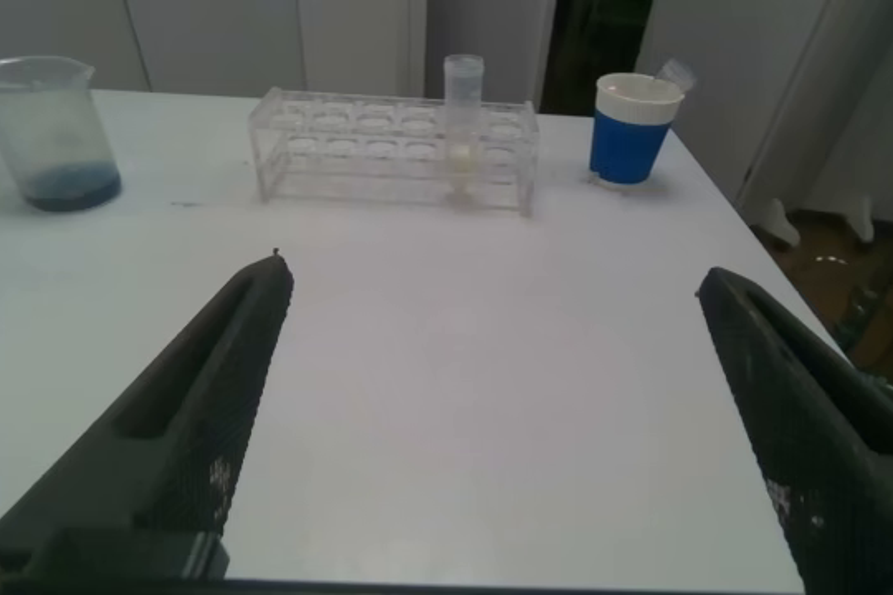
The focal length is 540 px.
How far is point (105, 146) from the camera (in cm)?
44.9
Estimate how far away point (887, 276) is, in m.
0.980
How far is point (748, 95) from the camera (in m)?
1.423
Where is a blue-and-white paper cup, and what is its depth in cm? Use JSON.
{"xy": [637, 101], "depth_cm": 45.7}
